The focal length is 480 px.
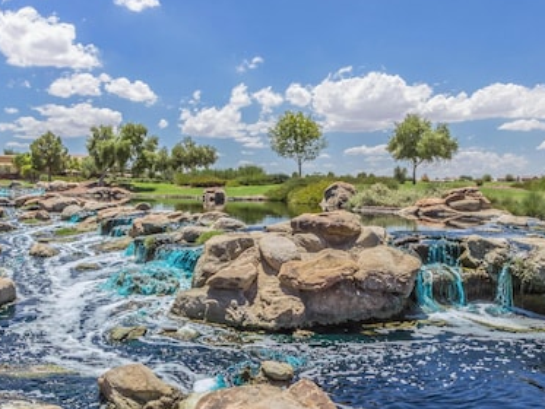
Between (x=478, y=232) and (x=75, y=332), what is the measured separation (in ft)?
69.2

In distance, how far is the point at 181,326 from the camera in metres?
11.4

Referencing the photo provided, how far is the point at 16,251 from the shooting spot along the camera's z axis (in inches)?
831

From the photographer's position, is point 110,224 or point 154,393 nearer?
point 154,393

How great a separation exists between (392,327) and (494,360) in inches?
96.7

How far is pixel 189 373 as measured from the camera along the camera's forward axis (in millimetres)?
8730

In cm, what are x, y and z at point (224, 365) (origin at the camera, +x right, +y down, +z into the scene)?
(-92, 304, 907)

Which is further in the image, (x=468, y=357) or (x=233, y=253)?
(x=233, y=253)

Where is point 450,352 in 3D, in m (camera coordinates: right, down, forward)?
(3.67, 3.05, 10.06)

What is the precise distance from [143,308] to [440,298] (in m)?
8.34

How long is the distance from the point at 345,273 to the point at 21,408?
7.36 meters

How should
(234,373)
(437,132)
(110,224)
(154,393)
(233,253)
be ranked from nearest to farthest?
(154,393) → (234,373) → (233,253) → (110,224) → (437,132)

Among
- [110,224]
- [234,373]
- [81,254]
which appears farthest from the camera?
[110,224]

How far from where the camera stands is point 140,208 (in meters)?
35.1

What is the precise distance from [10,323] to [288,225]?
8.43 meters

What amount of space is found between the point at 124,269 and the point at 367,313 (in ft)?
29.2

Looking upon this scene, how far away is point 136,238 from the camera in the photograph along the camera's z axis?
20.2 metres

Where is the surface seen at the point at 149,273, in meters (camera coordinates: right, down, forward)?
(-4.04, 2.27, 15.62)

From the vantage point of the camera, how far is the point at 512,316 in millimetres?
13014

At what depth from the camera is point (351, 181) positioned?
209ft

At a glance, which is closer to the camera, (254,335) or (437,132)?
(254,335)

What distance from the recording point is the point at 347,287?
11874mm

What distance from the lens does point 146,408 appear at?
6.97 meters
